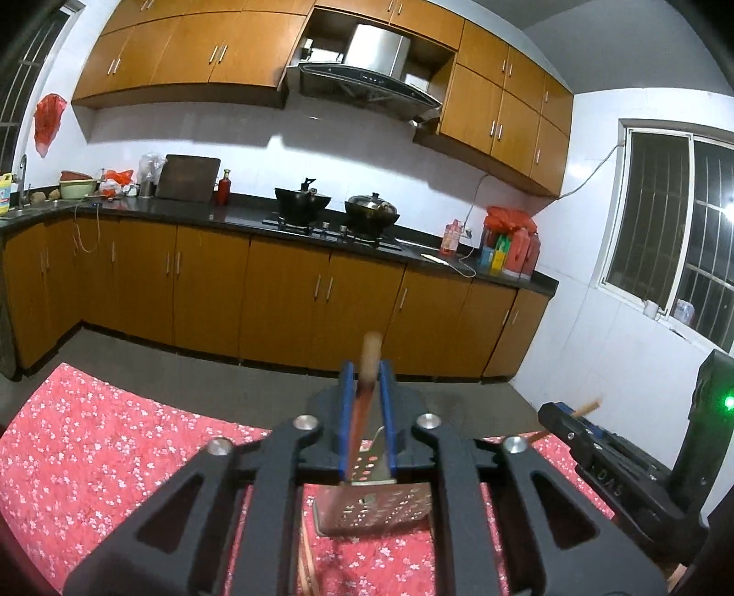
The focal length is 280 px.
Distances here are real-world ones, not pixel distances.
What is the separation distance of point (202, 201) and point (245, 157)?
0.38 metres

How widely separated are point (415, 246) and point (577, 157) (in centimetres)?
148.8

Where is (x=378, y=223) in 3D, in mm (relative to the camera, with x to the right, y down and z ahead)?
(67, -414, 1506)

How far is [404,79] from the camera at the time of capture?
4.918 feet

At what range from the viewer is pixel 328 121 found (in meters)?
1.53

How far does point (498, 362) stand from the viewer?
1803 millimetres

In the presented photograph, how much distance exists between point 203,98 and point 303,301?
147.4cm

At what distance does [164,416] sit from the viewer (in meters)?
0.31

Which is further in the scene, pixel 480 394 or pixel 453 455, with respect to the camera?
pixel 480 394

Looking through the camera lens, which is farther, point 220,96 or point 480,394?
point 480,394

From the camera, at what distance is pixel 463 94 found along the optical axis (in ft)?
4.21

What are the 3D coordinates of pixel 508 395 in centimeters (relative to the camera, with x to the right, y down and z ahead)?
(103.4, 69.8, 177.8)

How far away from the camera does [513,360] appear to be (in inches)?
72.30

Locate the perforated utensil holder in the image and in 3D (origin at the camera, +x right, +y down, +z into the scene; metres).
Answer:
(374,509), at (0.008, 0.203, 0.217)

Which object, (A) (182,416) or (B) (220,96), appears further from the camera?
(B) (220,96)

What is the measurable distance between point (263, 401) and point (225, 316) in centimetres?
45.6

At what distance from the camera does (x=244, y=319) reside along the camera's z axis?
1.31m

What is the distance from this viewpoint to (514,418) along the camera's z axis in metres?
1.52
